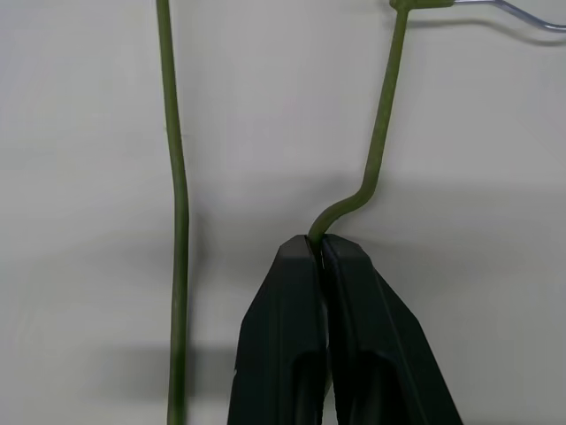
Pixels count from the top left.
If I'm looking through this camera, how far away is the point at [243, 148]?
4.7 inches.
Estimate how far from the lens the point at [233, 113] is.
4.8 inches.
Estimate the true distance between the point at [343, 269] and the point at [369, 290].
0.3 inches.
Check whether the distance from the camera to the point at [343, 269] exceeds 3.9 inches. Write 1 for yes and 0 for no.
0
